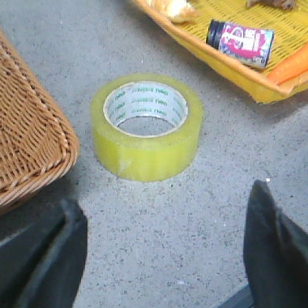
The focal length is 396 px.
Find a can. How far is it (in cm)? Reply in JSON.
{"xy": [240, 42], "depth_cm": 47.7}
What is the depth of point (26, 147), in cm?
37.4
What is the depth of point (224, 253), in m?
0.338
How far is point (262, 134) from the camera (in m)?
0.439
